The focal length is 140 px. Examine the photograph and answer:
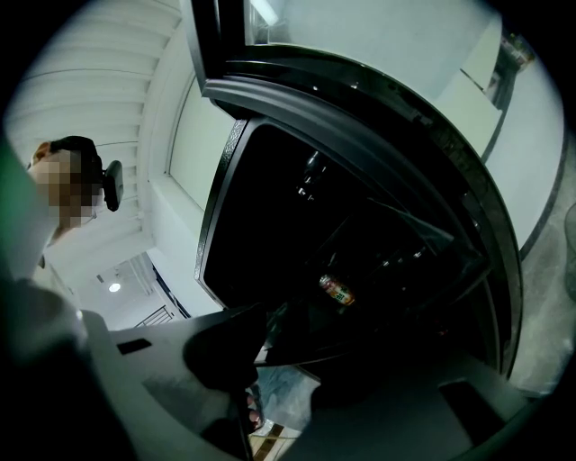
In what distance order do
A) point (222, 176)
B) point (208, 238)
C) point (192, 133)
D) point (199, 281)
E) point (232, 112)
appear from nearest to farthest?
1. point (232, 112)
2. point (222, 176)
3. point (208, 238)
4. point (199, 281)
5. point (192, 133)

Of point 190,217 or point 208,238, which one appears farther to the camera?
point 190,217

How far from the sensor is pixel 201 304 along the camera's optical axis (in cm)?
144.3

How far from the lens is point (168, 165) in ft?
3.76

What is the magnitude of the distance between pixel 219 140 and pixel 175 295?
293.5cm

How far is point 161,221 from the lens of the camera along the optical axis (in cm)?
119.2

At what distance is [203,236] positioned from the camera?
20.9 cm

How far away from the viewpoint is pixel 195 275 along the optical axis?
27.1 cm

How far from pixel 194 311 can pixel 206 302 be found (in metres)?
0.83

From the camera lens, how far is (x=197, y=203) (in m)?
1.09

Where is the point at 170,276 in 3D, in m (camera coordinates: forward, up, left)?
(1.744, -0.717, 1.899)

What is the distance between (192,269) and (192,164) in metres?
0.98

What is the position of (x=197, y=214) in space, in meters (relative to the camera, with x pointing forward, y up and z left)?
(1.036, 0.152, 0.773)

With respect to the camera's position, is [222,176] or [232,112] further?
[222,176]

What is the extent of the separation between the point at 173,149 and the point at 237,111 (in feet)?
5.50

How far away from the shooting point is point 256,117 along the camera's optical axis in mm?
113

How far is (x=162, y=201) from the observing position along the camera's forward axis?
1.02 metres
